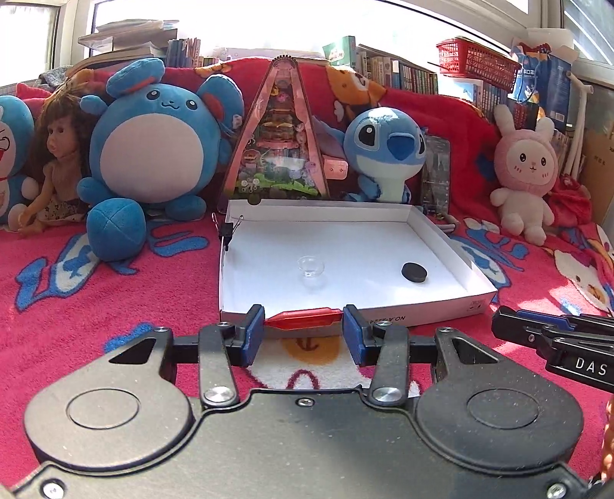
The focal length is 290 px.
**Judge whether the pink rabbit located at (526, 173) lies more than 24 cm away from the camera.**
Yes

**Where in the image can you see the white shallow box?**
(422, 309)

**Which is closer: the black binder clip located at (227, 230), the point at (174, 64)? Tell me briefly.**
That's the black binder clip located at (227, 230).

